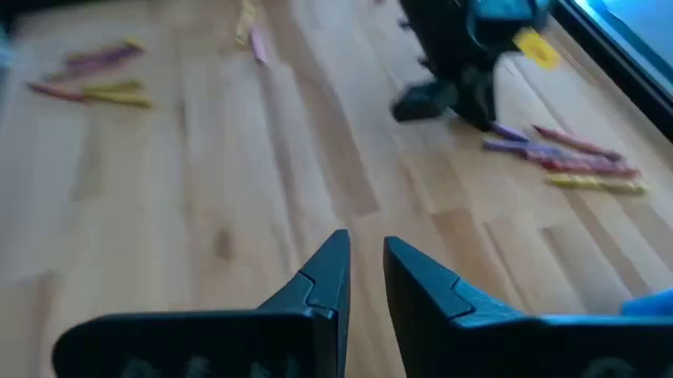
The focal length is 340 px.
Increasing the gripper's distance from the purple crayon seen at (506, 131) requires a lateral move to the left.
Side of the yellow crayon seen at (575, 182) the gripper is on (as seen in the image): left
